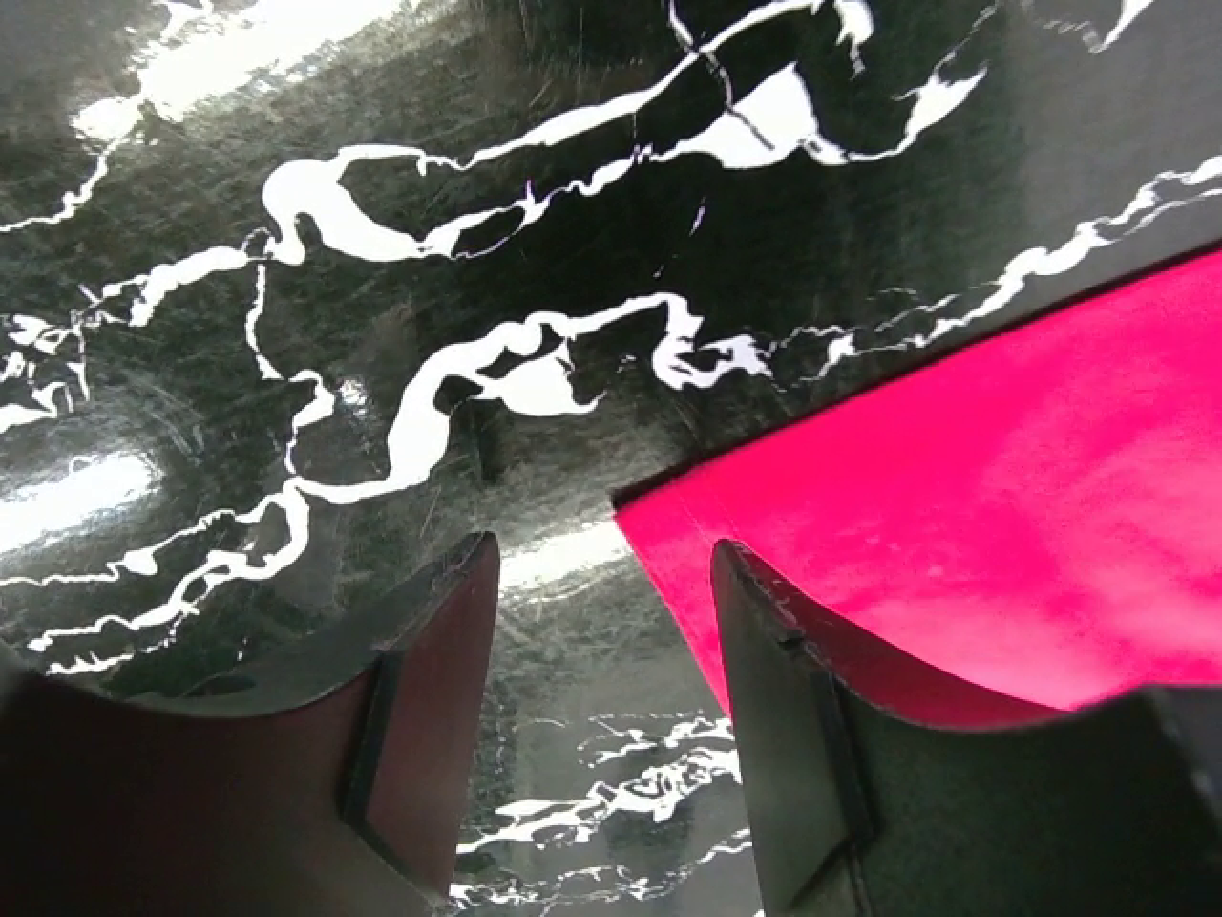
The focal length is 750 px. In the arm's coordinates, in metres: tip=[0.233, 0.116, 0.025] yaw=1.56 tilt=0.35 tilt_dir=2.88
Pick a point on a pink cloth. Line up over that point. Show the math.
Pink cloth: at (1007, 511)
Going straight down, the gripper lands at: (598, 512)
Offset right in the image ≈ 0.092 m
Offset up in the image ≈ -0.001 m
Image right, in the arm's axes = (cos(yaw), sin(yaw)) = (cos(1.56), sin(1.56)) = (0.011, 1.000)
Image up, in the arm's axes = (-sin(yaw), cos(yaw)) = (-1.000, 0.011)
Move = offset right · image right + offset up · image up = 0.092 · (0.011, 1.000) + (-0.001) · (-1.000, 0.011) = (0.002, 0.092) m
Goal = tip + move = (0.233, 0.116) + (0.002, 0.092) = (0.235, 0.208) m
Distance to move = √(0.002² + 0.092²) = 0.092 m
Lined up to begin with (within 0.02 m)? 0.092 ≥ 0.02, so no
